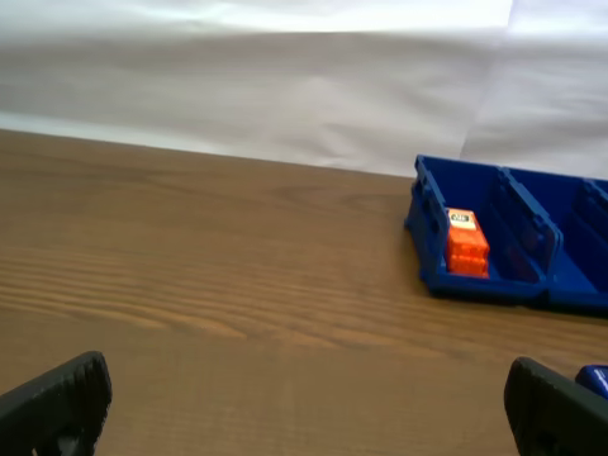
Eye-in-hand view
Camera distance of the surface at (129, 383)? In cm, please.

~27.5 cm

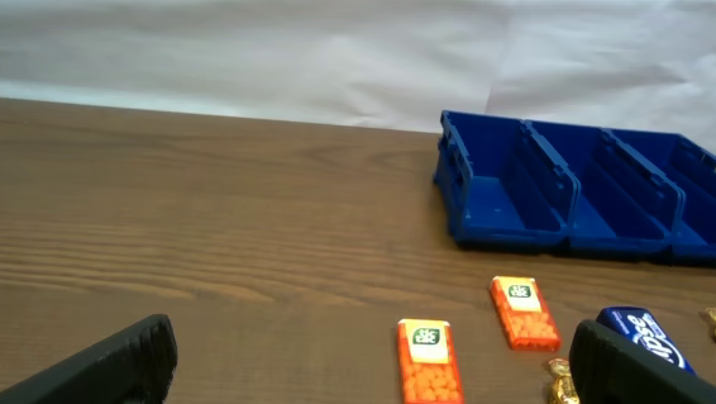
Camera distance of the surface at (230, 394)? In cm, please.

~25.6 cm

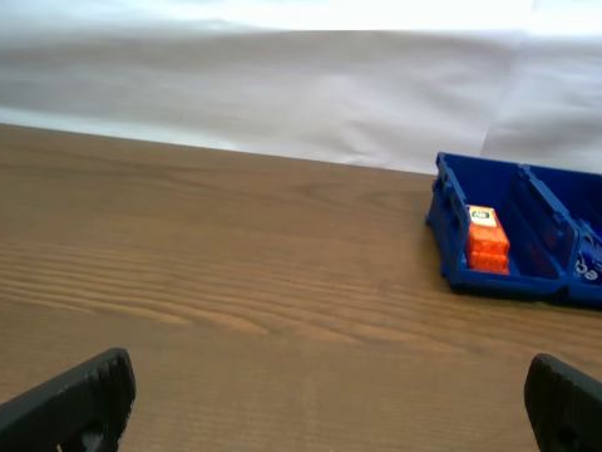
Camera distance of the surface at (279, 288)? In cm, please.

~37.0 cm

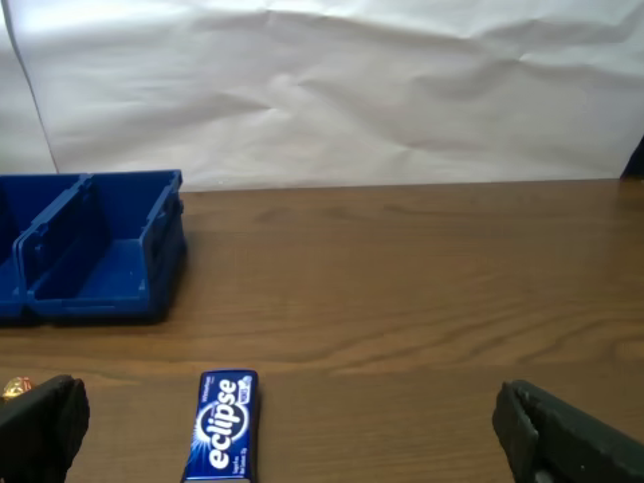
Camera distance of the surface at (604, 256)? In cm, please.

~48.1 cm

